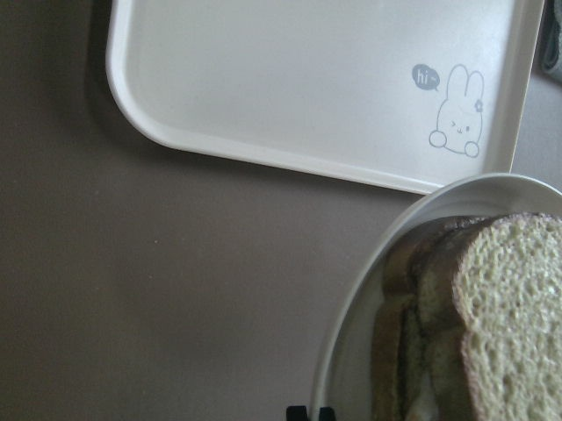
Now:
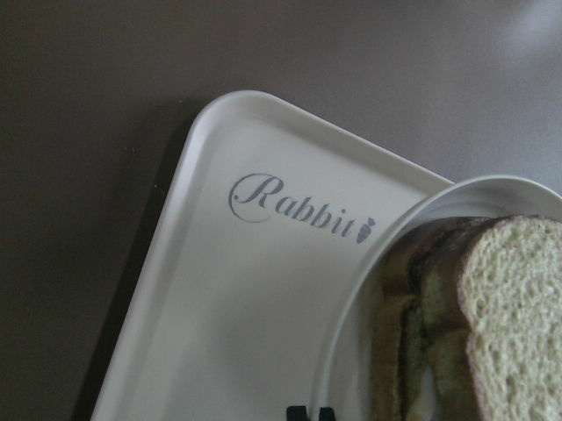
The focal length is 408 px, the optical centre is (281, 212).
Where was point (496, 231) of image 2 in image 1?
moved
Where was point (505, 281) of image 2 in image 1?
moved
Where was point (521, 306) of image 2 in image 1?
moved
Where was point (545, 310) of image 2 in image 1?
moved
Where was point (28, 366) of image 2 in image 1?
out of view
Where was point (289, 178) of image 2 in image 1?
out of view
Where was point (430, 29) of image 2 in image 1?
out of view
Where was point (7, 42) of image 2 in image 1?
out of view
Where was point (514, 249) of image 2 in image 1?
moved
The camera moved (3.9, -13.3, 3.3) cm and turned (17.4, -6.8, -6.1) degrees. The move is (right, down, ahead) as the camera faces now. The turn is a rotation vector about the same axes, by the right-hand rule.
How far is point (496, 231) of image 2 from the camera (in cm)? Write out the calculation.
Same point in image 1: it moved, so can't triangulate
Estimated depth ≈ 14.5 cm
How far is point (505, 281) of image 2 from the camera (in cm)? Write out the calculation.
Same point in image 1: it moved, so can't triangulate
Estimated depth ≈ 14.2 cm
